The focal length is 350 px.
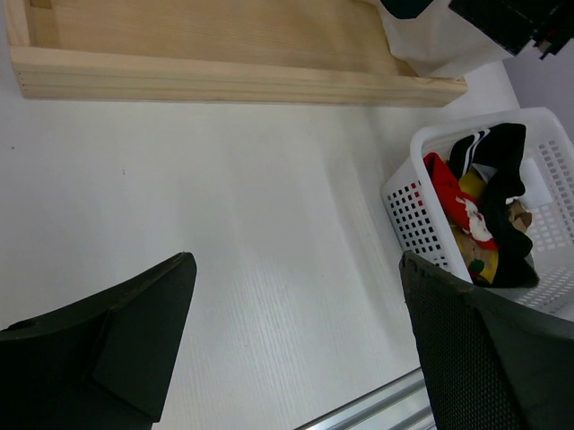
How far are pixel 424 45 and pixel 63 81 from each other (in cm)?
47.4

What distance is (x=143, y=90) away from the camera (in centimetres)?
33.8

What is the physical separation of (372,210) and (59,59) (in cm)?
35.9

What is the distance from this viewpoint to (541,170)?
0.549 m

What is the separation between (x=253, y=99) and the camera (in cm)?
40.5

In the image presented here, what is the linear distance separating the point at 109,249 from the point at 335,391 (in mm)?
264

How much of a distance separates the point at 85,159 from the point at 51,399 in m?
0.298

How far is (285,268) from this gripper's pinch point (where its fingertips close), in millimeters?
229

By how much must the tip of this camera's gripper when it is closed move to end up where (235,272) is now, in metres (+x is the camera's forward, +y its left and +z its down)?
(0.200, 0.057, 0.038)

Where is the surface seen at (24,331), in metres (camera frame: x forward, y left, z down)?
(0.068, 0.052, 0.023)

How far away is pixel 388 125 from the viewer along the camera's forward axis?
0.510 m

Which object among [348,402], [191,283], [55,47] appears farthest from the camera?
[348,402]

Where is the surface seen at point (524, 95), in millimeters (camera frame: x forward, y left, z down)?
(728, -489, -253)

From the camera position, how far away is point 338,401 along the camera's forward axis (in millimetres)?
362

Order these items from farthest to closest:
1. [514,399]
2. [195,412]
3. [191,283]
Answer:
1. [195,412]
2. [191,283]
3. [514,399]

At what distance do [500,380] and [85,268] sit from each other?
309 mm

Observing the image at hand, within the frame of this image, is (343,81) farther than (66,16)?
Yes

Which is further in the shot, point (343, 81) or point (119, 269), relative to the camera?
point (343, 81)

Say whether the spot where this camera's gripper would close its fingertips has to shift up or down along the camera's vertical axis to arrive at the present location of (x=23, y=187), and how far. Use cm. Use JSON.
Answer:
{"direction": "up", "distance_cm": 4.2}

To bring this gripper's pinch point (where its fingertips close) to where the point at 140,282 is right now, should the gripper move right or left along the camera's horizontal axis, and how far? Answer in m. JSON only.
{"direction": "left", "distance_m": 0.048}

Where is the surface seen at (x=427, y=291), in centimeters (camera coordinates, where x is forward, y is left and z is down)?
(11.7, -4.6, 2.6)

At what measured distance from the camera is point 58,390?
0.068 m

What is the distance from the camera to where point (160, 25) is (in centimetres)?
38.1

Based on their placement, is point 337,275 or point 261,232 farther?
point 337,275

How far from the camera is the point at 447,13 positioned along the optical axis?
1.571 ft

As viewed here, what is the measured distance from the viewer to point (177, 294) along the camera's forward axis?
129 millimetres

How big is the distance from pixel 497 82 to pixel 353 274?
21.62 inches
